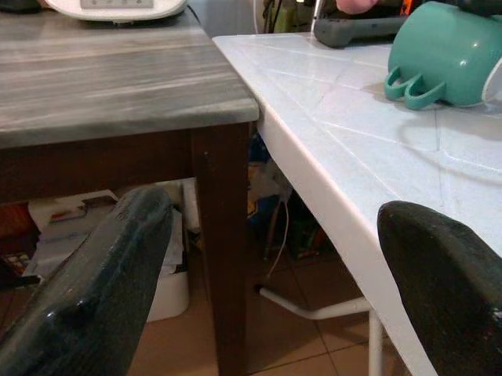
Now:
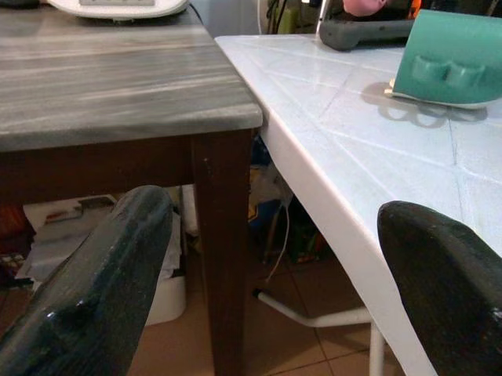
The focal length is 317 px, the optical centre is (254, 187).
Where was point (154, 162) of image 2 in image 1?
[156, 156]
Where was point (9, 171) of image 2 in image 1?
[20, 165]
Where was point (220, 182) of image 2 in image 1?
[220, 174]
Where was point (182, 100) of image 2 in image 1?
[182, 97]
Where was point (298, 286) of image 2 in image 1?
[299, 281]
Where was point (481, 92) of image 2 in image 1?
[464, 83]
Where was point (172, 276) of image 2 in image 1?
[175, 272]
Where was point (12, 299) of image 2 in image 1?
[18, 298]
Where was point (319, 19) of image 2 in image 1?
[314, 18]
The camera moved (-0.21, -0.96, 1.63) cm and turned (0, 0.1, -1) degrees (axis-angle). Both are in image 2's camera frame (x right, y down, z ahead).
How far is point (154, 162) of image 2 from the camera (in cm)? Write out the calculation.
In image 1: (156, 156)
Lens distortion: small
Corrected for the turn = (156, 156) rotated by (0, -0.1, 1) degrees = (156, 154)
Parallax in y = 154 - 162 = -8 px, too small to triangulate
Estimated depth ≈ 30.2 cm
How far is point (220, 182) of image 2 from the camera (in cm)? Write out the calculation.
In image 1: (220, 174)
Lens distortion: small
Corrected for the turn = (220, 174) rotated by (0, -0.1, 1) degrees = (220, 173)
Parallax in y = 173 - 182 = -9 px, too small to triangulate
Estimated depth ≈ 34.1 cm
